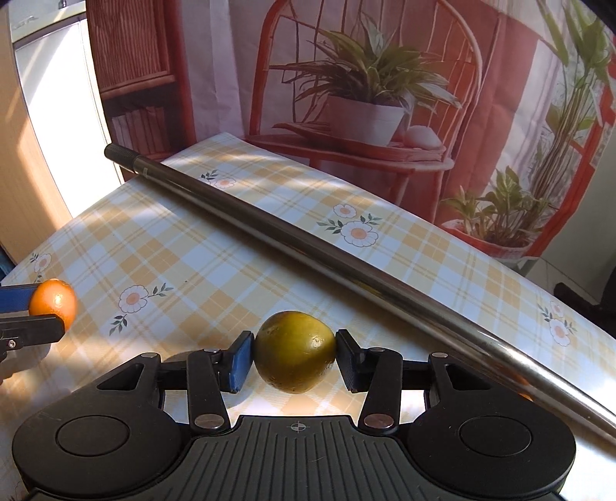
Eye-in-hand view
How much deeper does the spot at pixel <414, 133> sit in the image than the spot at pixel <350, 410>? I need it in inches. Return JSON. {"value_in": 11.5}
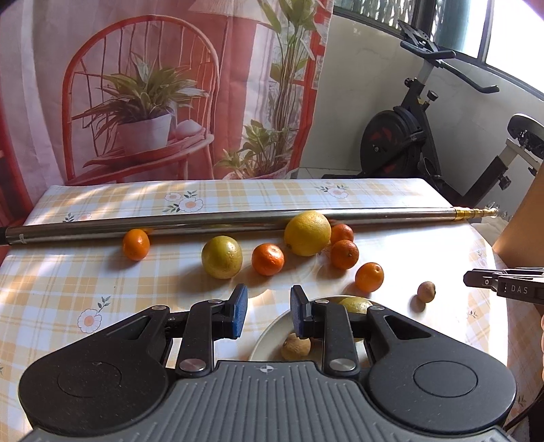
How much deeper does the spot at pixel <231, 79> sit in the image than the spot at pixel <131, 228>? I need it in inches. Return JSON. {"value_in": 12.5}
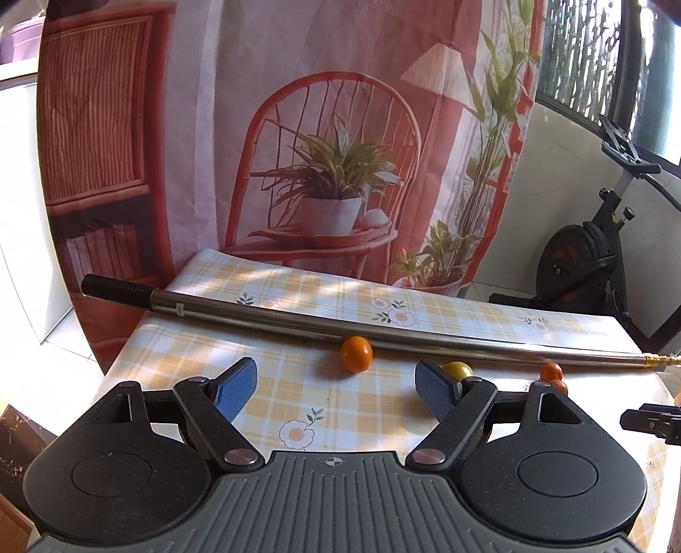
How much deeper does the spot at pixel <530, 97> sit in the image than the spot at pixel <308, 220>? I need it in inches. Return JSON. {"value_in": 5.0}
